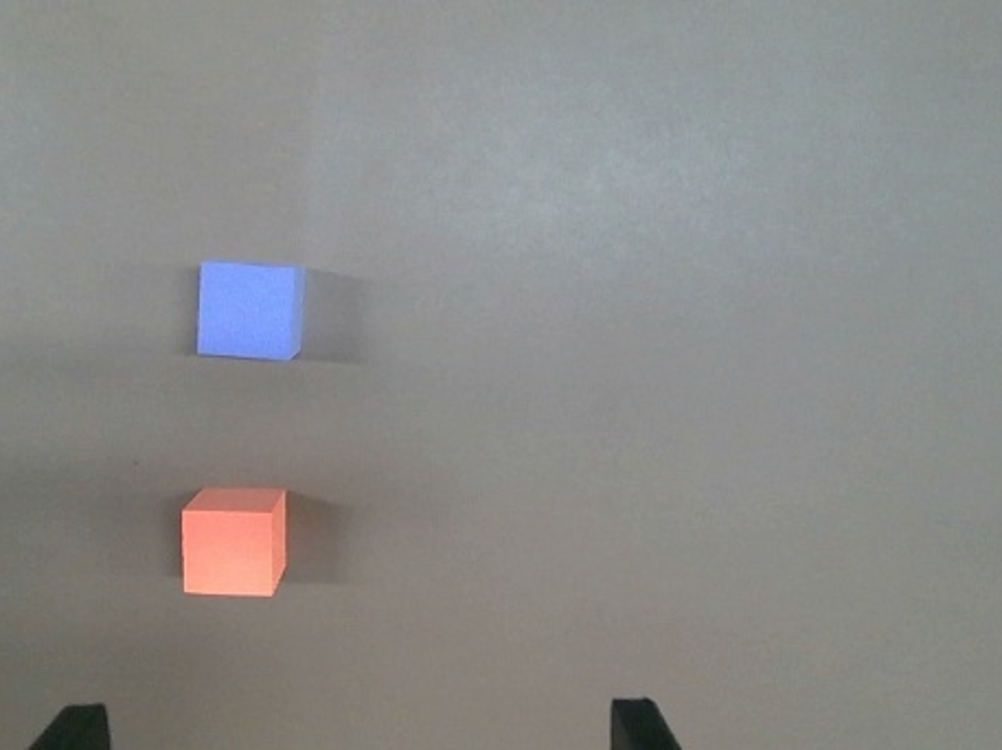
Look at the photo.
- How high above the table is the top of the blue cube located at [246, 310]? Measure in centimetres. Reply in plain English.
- Its top is 6.1 cm up.
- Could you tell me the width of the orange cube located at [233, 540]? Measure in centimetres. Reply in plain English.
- The orange cube located at [233, 540]: about 6.9 cm.
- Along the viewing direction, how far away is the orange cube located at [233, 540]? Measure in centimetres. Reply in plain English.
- Its depth is about 58.2 cm.
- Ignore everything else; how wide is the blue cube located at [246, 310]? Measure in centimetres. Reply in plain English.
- About 6.6 cm across.
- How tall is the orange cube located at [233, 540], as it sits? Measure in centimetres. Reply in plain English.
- Its top is 6.1 cm up.
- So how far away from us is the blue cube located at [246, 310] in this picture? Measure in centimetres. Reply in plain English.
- That's 55.4 cm.
